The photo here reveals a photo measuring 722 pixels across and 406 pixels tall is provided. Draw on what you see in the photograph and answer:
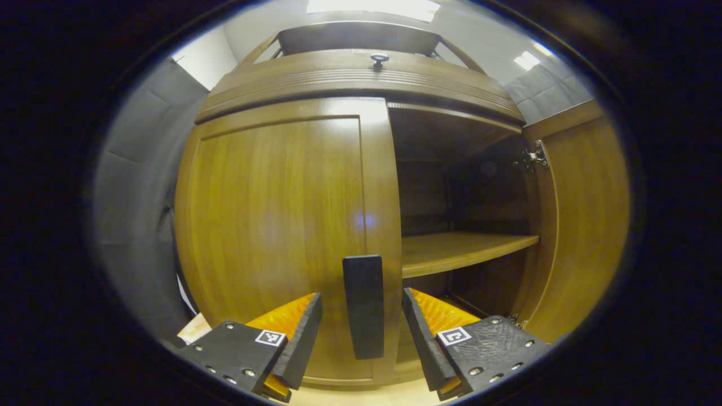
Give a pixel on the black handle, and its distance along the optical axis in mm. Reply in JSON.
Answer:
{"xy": [364, 304], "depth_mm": 139}

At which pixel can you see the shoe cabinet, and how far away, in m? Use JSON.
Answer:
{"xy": [361, 79], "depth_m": 0.185}

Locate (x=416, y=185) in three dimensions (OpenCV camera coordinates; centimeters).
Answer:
(17.8, -7.4, 55.3)

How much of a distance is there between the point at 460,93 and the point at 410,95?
3.51 inches

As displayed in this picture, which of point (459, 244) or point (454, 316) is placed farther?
point (459, 244)

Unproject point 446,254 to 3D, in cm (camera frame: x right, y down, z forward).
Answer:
(12.3, 8.0, 23.0)

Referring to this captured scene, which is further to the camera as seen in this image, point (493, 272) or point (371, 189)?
point (493, 272)

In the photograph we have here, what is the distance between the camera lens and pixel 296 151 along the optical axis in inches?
6.83

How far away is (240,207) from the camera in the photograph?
16.3 cm

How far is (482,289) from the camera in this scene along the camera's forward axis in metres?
0.36

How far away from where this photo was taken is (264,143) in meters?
0.17

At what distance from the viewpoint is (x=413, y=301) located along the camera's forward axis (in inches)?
4.46

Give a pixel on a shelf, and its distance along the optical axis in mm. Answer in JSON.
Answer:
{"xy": [462, 251], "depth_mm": 234}

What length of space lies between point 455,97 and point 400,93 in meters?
0.09

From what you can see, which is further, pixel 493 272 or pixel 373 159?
pixel 493 272

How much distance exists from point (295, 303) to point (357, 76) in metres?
0.30

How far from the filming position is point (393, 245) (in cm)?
17.5

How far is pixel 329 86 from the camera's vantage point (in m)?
0.18

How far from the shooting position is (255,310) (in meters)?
0.15

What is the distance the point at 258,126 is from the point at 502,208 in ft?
1.54
